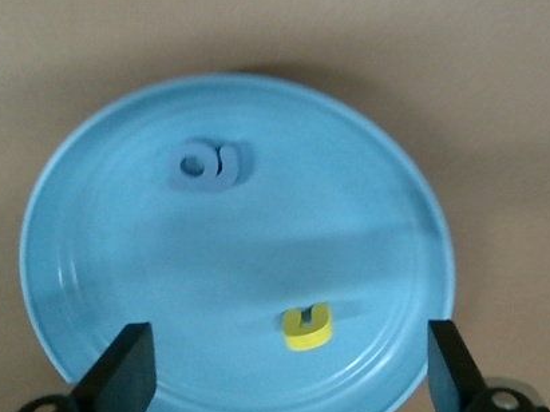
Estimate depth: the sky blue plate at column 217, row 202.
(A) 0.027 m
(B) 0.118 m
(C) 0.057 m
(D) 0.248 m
D
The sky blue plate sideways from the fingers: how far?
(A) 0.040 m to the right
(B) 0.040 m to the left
B
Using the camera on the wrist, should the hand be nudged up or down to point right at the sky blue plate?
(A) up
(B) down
A
